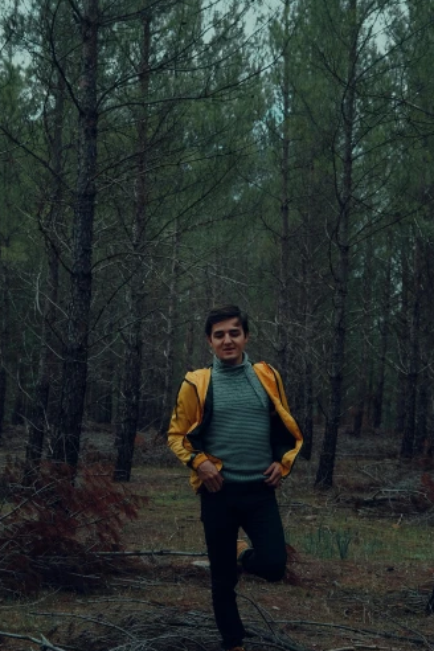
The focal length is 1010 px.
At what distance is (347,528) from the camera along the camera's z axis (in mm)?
12094

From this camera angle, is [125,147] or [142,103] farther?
[125,147]

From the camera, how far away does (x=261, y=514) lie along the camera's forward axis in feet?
16.5

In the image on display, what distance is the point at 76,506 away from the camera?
8313 mm

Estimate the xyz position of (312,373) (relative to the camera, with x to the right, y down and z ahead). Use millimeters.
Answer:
(2145, 1081, 22546)

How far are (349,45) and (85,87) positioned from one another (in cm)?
740

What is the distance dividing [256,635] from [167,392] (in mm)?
18713

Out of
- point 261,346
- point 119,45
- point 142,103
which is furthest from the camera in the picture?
point 261,346

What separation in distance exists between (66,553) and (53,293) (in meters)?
9.18

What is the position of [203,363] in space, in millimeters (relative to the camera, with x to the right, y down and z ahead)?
(-532, 1447, 38652)

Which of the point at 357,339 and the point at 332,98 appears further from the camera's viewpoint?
the point at 357,339

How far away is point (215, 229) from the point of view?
3107cm

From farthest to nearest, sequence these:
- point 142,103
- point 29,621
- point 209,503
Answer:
point 142,103 → point 29,621 → point 209,503

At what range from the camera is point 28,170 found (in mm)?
17760

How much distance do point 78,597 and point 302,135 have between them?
14527mm

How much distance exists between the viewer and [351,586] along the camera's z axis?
8.25m

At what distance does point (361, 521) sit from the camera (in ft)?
42.8

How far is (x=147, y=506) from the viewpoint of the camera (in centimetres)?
1363

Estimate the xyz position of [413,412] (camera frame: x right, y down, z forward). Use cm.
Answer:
(445, 196, 2277)

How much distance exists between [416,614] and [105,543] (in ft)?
9.16

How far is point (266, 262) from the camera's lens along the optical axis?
33.7m

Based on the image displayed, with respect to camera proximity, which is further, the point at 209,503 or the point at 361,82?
the point at 361,82

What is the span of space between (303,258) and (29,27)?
12106mm
